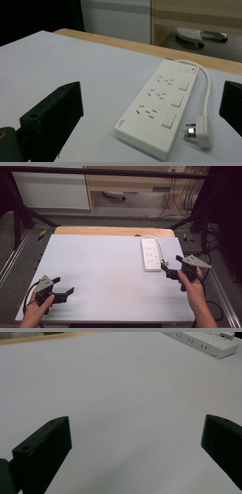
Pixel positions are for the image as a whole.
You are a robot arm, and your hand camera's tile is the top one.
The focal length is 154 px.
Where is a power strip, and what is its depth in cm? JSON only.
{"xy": [157, 107], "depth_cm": 25.4}
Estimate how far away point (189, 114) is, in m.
0.270
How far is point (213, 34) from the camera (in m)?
1.924
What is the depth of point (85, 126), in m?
0.260
